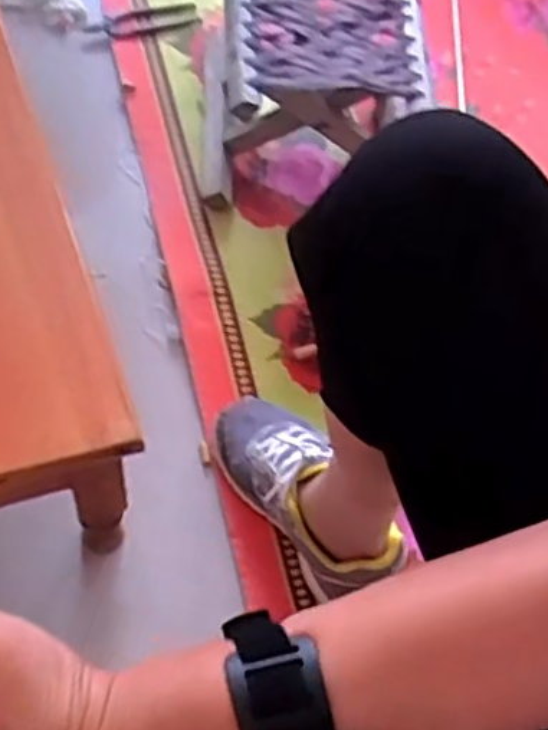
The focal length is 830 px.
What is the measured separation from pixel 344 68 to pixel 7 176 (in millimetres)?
379

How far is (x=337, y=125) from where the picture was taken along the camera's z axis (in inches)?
38.51

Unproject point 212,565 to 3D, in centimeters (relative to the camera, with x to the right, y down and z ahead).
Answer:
(-6.3, 20.5, 82.2)

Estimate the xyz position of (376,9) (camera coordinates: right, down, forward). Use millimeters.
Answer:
(109, -374, 956)

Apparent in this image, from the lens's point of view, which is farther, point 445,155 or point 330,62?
point 330,62

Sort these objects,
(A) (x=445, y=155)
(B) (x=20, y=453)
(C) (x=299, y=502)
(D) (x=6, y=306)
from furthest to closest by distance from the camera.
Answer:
(C) (x=299, y=502), (D) (x=6, y=306), (B) (x=20, y=453), (A) (x=445, y=155)

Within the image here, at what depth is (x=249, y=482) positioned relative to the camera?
0.78 m

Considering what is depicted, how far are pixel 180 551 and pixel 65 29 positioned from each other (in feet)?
2.37

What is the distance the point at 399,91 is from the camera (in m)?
0.92

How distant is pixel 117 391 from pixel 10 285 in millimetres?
124

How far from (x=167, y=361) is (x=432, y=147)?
518 mm

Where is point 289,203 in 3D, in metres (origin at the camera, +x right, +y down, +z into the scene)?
(0.018, -0.184, 1.013)

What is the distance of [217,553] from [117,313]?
0.965 feet

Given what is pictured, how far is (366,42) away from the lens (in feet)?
3.02

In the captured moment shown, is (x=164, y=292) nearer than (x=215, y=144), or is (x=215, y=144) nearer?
(x=164, y=292)

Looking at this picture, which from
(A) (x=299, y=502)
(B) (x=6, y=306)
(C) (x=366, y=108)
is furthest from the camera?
(C) (x=366, y=108)

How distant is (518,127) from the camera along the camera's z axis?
3.747 feet

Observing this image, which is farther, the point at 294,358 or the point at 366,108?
the point at 366,108

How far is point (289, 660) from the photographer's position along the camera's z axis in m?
0.31

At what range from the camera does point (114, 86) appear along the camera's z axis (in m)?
1.10

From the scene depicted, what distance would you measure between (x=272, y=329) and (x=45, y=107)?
0.42 m

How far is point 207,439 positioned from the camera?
850mm

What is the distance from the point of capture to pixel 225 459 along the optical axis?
805mm
